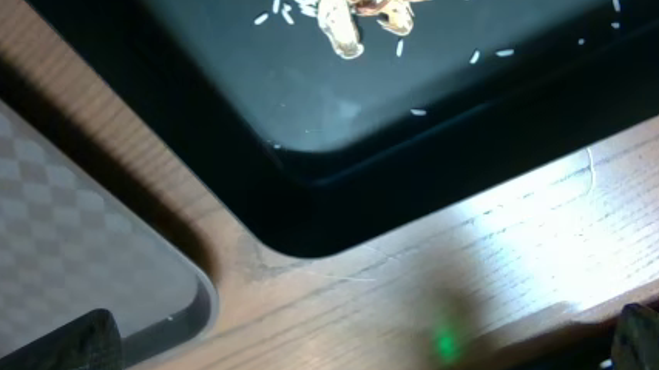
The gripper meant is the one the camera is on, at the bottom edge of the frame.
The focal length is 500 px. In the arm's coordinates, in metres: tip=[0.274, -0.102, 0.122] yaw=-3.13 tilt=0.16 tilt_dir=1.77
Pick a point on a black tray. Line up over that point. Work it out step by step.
Black tray: pixel (284, 119)
Where the gripper would land: (349, 76)
Offset right in the image ≈ -0.028 m
Offset up in the image ≈ -0.021 m
Image right, in the arm's axes = (cos(yaw), sin(yaw)) = (cos(-3.13), sin(-3.13)) = (-1.000, -0.012)
Image up, in the arm's axes = (-sin(yaw), cos(yaw)) = (0.012, -1.000)
Move = offset right × image right + offset up × image up = -0.028 × (-1.000, -0.012) + (-0.021) × (0.012, -1.000) = (0.028, 0.021) m
Target = tip + move = (0.274, -0.102) + (0.028, 0.021) = (0.302, -0.081) m
Length of the move = √(0.028² + 0.021²) = 0.035 m
Lined up before the move (within 0.02 m)? 0.035 ≥ 0.02, so no
